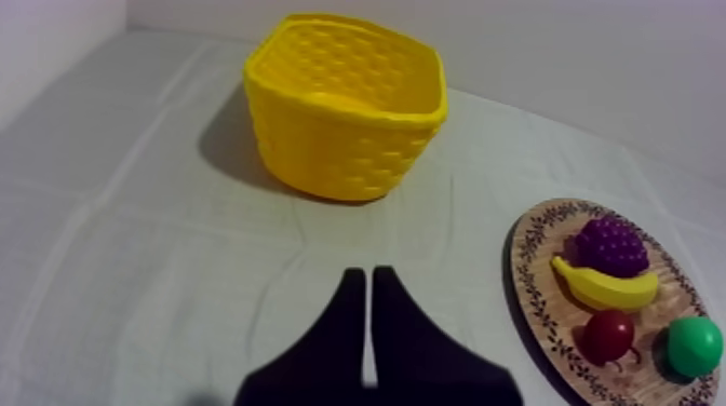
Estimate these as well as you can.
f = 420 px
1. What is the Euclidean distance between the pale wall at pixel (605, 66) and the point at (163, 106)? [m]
Roughly 0.732 m in a straight line.
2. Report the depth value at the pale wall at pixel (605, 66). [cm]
The depth is 64.5 cm.
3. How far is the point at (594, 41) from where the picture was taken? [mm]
Approximately 619 mm.
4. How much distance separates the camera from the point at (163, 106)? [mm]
The depth is 472 mm.
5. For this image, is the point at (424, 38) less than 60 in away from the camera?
yes
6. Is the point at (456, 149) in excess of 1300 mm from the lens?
no
